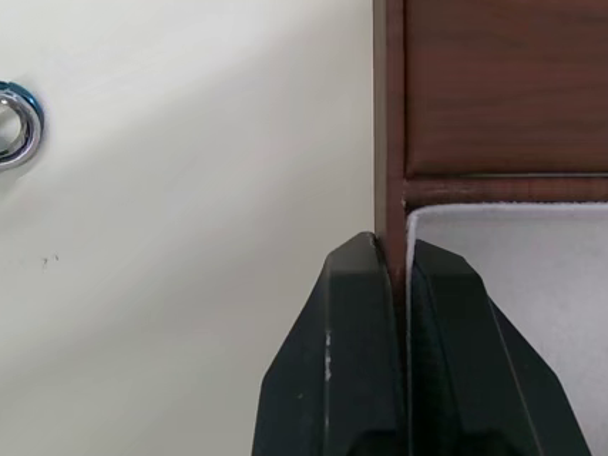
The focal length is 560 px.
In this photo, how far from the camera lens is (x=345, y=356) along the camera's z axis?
65 millimetres

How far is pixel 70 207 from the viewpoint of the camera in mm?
152

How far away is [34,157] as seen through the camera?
154 mm

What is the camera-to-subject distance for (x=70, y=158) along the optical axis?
0.504 feet

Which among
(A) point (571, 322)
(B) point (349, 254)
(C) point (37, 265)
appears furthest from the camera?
(C) point (37, 265)

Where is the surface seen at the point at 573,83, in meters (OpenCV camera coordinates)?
(0.043, -0.023, 0.085)

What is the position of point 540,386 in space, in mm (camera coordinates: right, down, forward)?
(28, 19, 64)

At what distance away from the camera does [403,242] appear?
79 mm

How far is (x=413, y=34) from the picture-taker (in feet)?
0.280

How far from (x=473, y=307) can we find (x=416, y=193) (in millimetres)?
19

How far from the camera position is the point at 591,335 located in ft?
0.371

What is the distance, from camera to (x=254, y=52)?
6.14 inches

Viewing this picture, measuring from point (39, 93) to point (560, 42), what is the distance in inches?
5.28

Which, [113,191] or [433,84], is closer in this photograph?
[433,84]

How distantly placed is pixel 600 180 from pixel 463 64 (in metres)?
0.027

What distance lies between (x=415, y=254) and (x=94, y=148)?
0.350 feet

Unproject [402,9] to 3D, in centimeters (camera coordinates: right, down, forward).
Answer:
(1.5, -3.4, 8.4)

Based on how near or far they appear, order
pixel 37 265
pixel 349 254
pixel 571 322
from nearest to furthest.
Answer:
1. pixel 349 254
2. pixel 571 322
3. pixel 37 265

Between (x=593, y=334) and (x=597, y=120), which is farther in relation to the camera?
(x=593, y=334)

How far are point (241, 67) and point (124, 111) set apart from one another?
34 mm

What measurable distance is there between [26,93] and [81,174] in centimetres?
2.6

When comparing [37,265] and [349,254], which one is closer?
[349,254]

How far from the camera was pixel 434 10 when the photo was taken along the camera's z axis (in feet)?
0.281
